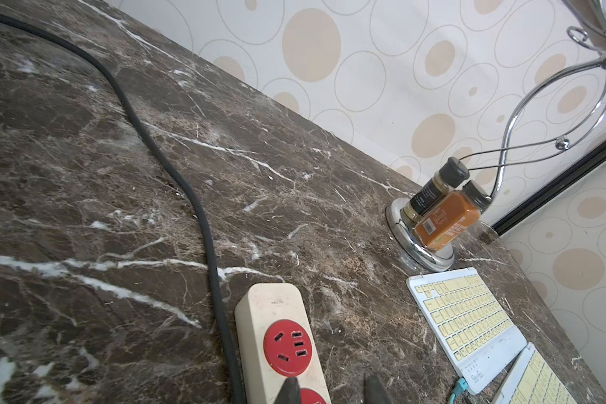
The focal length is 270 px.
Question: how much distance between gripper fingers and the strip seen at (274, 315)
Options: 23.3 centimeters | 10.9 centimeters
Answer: 10.9 centimeters

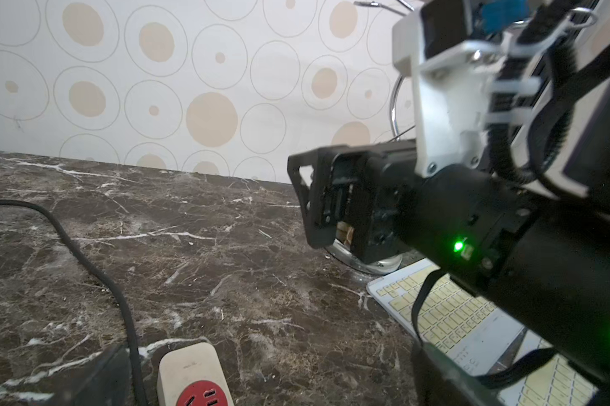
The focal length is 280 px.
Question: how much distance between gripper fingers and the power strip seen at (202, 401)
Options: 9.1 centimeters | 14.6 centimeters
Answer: 14.6 centimeters

